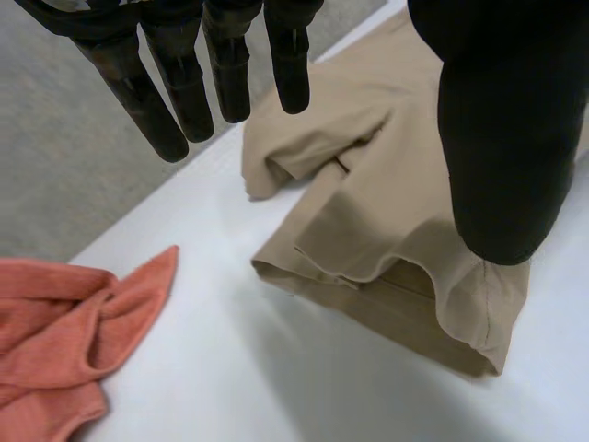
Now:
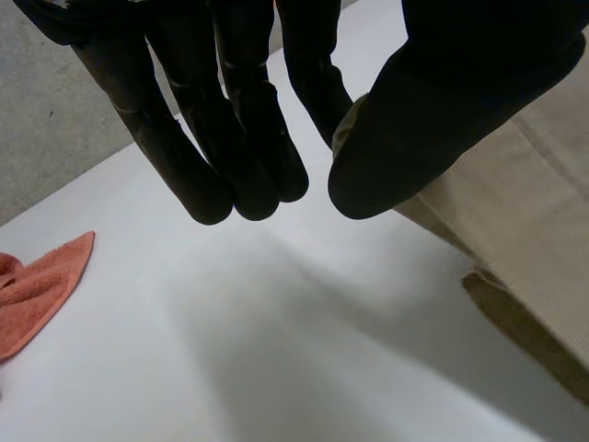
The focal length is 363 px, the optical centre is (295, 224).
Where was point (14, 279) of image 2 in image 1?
[112, 294]
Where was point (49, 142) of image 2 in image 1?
[130, 158]
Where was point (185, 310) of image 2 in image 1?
[273, 330]
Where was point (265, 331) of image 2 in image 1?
[360, 358]
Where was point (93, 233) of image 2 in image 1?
[176, 247]
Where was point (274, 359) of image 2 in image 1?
[374, 391]
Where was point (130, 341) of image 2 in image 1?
[221, 360]
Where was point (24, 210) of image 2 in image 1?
[113, 223]
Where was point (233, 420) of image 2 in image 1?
out of view
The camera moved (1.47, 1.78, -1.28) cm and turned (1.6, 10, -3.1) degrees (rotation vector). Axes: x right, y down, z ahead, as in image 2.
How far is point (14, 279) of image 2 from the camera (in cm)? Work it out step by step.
Same point in image 1: (112, 294)
Lens distortion: small
Corrected for the turn = (112, 294) rotated by (-1.6, -10, 3.1) degrees = (18, 300)
Shift in y = 300 − 279 = 21 px
Pixels from centre = 300 − 224 = 76 px
Depth = (focal length × move down − pixels from centre × move ahead) ÷ shift = (363 × 1.78 − 76 × (-1.28)) ÷ 21 = (646.14 − (-97.28)) ÷ 21 = 743.42 ÷ 21 = 35.4 cm
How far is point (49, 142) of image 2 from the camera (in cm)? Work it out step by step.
Same point in image 1: (130, 158)
Lens distortion: small
Corrected for the turn = (130, 158) rotated by (-1.6, -10, 3.1) degrees = (51, 151)
Shift in y = 151 − 142 = 9 px, too small to triangulate
Depth by eye ≈ 56.5 cm
